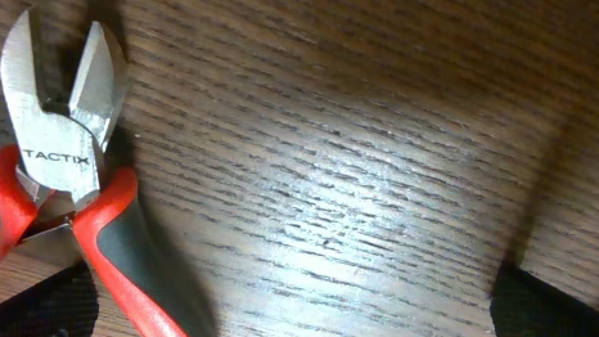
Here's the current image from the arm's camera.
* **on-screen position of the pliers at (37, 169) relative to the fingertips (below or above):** above
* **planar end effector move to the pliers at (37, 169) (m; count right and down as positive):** (-0.042, -0.038)
